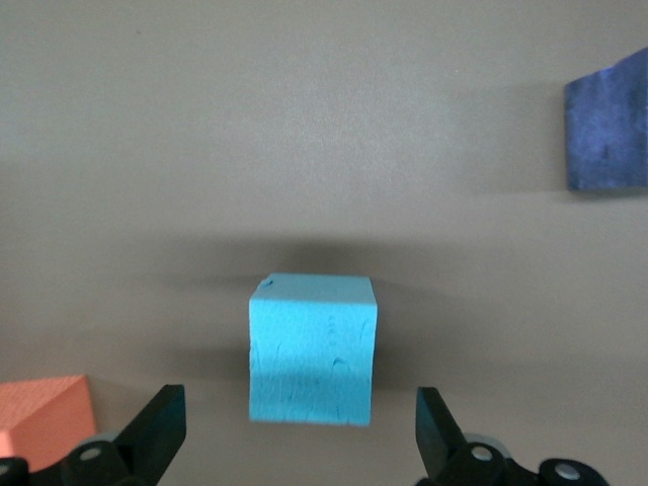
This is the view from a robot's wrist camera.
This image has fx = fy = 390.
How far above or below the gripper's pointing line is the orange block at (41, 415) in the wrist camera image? A correction of 3.2 centimetres down.
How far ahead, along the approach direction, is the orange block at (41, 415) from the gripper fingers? Roughly 4.2 centimetres.
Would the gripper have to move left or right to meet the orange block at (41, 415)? The orange block at (41, 415)? left.
